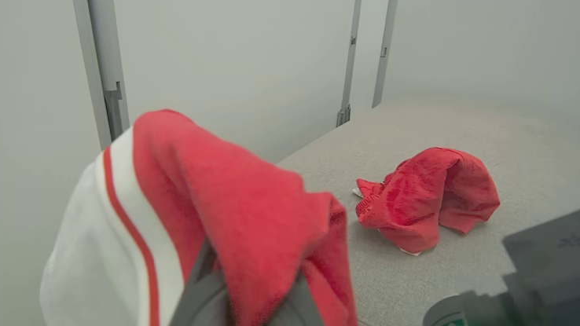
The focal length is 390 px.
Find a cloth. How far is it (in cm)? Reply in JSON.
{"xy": [438, 192], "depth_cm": 46.3}
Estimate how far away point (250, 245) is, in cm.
7.7
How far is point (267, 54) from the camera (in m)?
1.080
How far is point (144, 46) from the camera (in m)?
0.746
